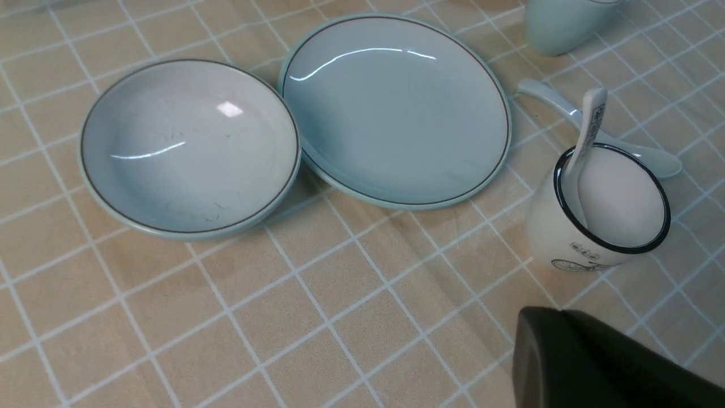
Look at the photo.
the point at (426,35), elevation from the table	1.9 cm
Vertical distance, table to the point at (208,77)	2.6 cm
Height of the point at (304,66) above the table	1.6 cm
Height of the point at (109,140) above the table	2.4 cm
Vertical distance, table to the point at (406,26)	2.0 cm
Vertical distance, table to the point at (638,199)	6.4 cm
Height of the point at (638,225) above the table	6.0 cm
